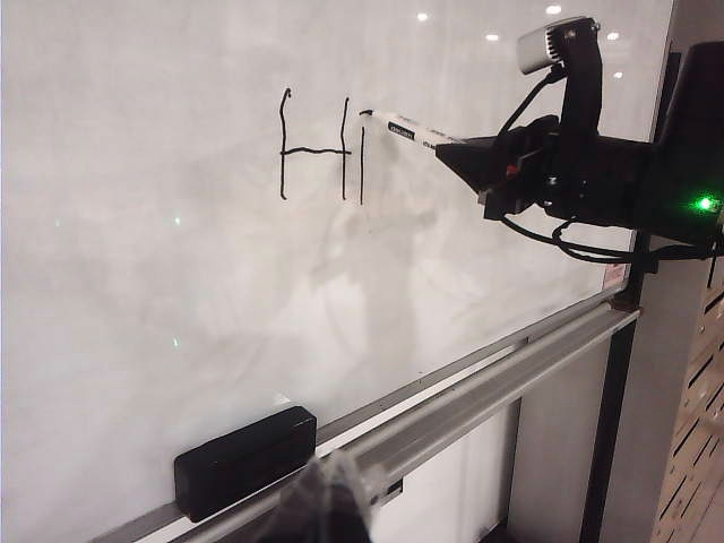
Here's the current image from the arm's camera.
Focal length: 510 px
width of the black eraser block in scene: 2.1 inches
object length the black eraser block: 5.0 inches
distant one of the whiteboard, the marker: the marker
